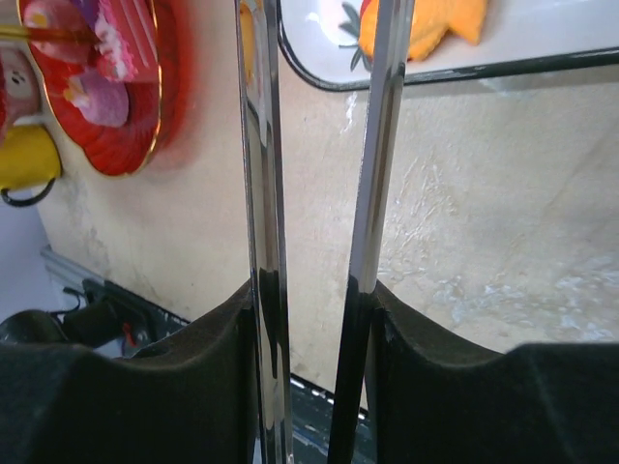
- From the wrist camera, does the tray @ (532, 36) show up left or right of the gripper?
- right
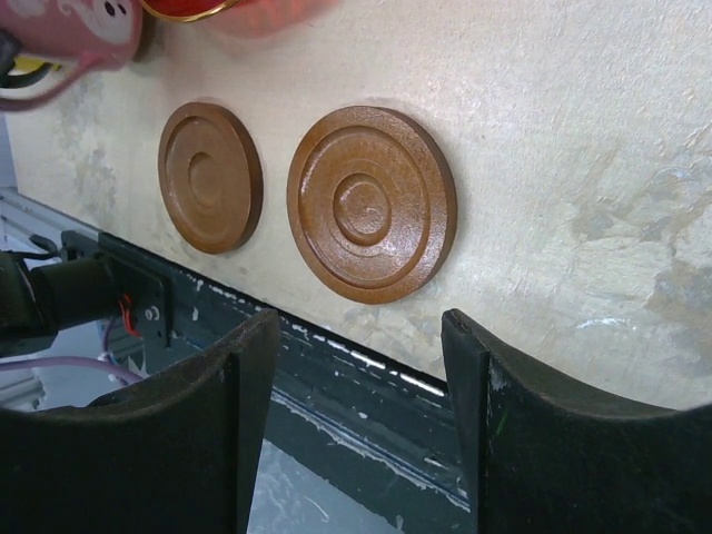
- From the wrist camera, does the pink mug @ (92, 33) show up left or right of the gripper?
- left
